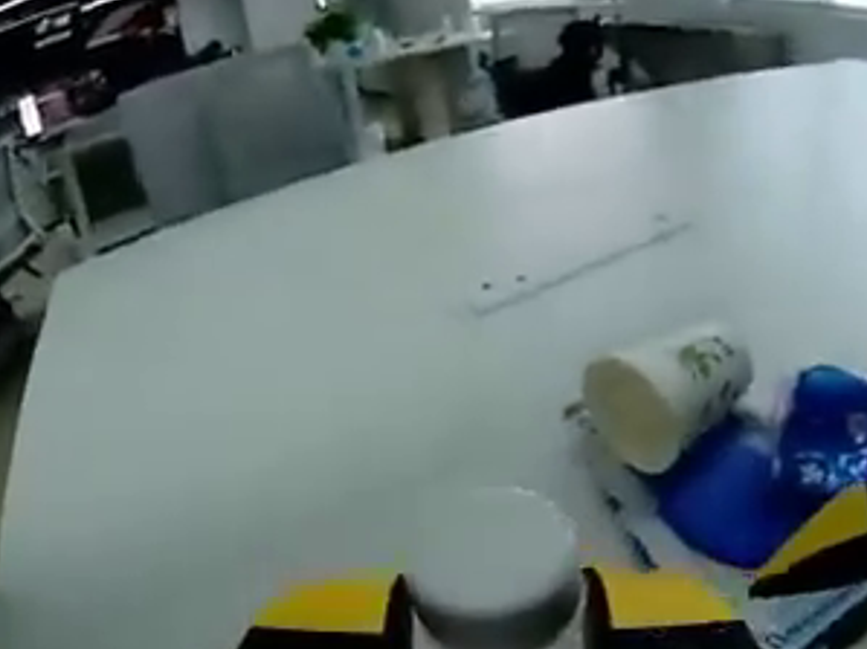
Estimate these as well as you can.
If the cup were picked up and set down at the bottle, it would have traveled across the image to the left.
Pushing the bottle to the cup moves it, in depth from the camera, farther
